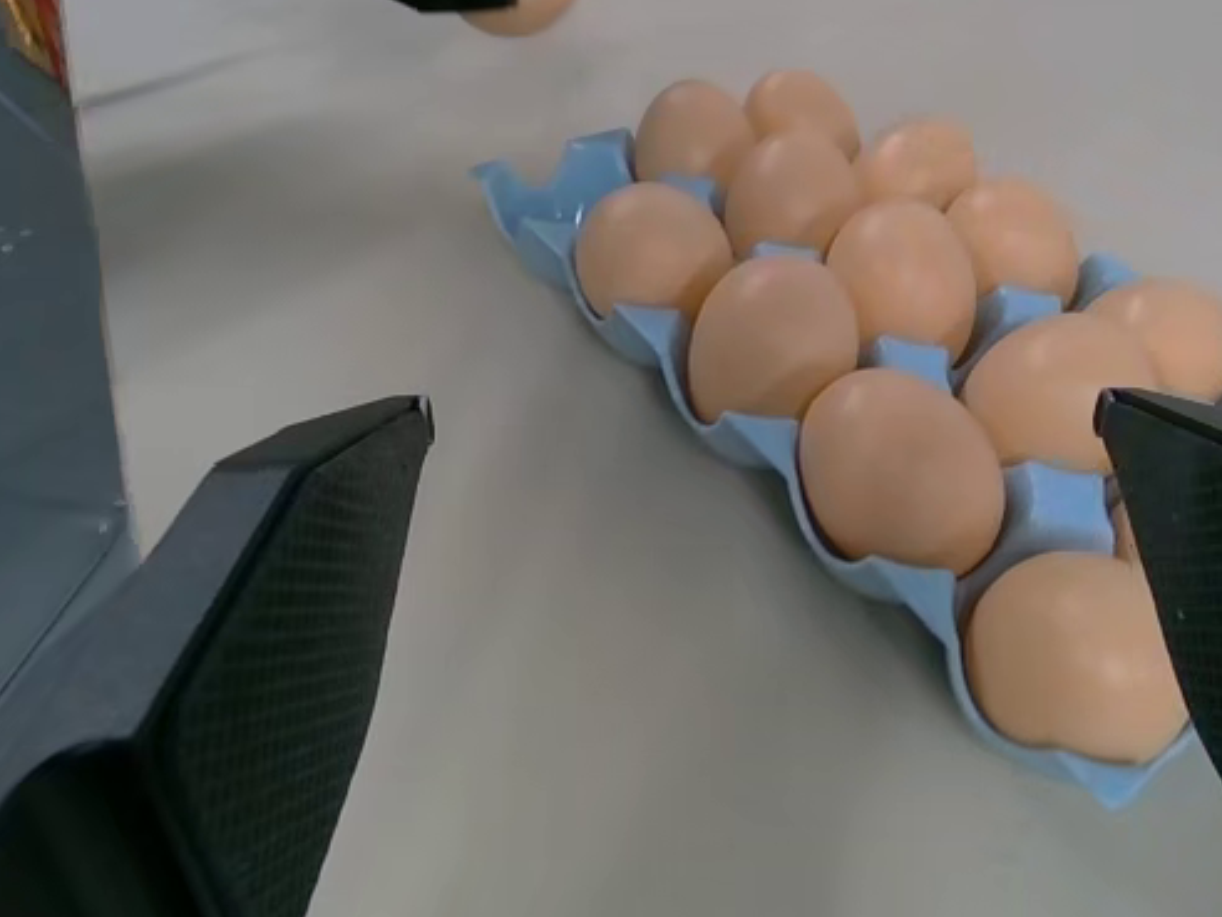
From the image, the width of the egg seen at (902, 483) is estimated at 4.6 cm.
